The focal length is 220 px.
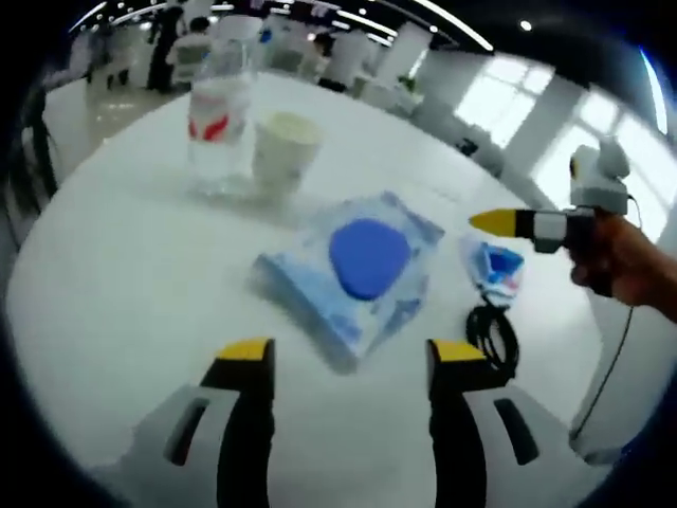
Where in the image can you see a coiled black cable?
(492,333)

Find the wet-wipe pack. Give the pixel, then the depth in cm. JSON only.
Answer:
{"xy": [354, 270], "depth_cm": 19.4}

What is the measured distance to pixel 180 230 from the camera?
159 millimetres

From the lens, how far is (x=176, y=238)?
0.498ft

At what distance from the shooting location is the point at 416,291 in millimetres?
219

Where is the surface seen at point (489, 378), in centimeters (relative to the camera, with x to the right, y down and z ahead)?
(5.9, 5.4, 6.9)

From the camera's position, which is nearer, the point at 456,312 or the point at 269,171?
the point at 269,171

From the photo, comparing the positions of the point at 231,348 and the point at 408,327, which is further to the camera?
the point at 408,327

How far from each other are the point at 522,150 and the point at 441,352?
325.0cm

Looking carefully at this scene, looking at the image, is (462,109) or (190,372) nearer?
(190,372)

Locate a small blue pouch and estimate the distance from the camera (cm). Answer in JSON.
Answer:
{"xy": [495, 270], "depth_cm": 31.3}

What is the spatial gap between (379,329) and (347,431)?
8.4 cm

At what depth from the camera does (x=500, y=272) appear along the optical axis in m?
0.316

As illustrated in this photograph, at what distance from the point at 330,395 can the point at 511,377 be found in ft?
0.727

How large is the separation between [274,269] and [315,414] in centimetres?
10.6

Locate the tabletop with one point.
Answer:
(106, 286)

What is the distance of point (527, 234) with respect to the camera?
0.153 metres

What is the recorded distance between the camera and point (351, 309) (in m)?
0.172

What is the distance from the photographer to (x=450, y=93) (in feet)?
9.496

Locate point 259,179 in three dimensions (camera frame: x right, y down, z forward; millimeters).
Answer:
(-84, -68, 197)

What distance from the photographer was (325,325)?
151 millimetres
